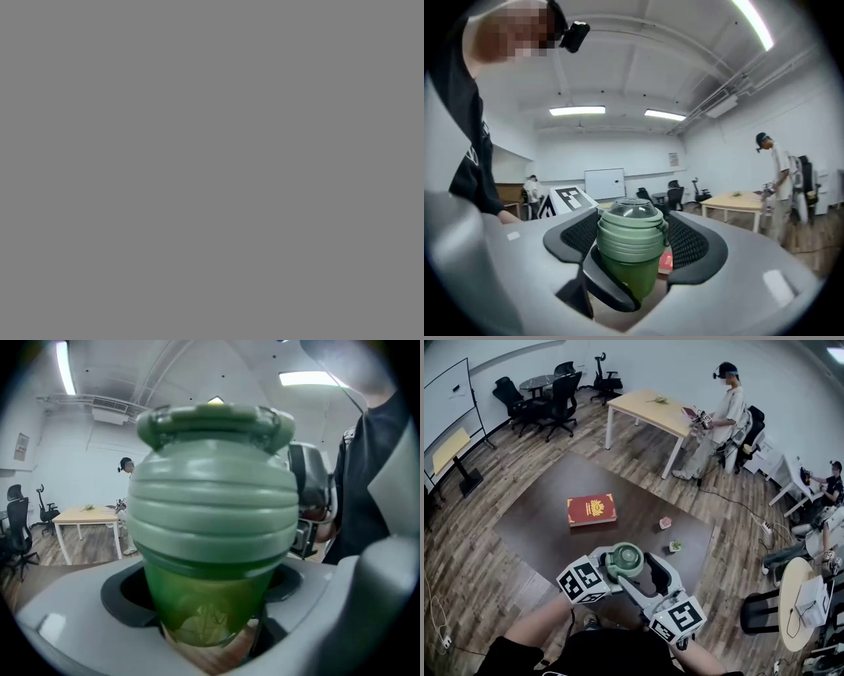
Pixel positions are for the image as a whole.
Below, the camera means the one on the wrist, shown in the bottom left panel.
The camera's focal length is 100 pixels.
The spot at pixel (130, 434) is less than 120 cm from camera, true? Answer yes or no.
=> no
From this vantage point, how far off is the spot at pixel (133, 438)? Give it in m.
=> 2.230
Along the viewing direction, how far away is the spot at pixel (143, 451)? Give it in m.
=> 2.556
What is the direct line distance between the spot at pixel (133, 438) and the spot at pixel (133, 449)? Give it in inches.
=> 13.3
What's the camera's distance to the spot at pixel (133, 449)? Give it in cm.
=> 232.2
